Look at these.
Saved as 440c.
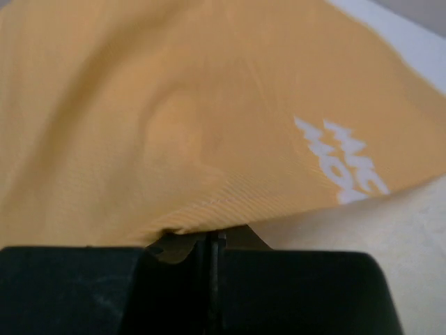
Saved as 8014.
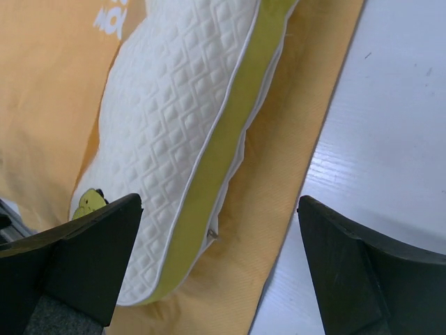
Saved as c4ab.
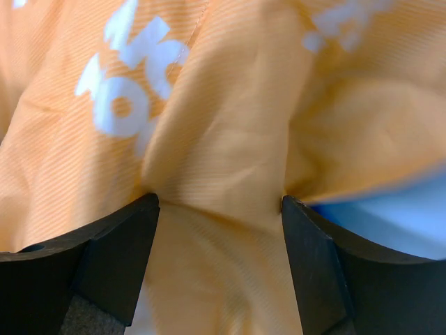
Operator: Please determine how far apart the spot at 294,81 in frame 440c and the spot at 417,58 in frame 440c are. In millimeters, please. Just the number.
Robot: 244
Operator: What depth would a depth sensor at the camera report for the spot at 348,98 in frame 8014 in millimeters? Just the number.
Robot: 229
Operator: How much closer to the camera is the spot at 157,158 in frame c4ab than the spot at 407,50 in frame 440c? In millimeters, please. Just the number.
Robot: 254
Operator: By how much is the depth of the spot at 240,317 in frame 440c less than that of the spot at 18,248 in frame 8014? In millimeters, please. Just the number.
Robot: 45
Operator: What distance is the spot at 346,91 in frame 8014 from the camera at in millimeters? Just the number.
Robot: 231
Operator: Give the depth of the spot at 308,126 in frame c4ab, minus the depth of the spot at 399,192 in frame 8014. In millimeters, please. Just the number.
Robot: -32
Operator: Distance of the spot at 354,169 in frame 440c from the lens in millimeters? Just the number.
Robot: 226
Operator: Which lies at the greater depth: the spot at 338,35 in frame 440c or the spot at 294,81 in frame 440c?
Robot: spot at 338,35 in frame 440c
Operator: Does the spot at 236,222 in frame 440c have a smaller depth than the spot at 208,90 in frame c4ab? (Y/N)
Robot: Y
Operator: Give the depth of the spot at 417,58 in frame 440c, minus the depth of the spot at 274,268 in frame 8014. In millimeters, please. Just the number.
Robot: 129
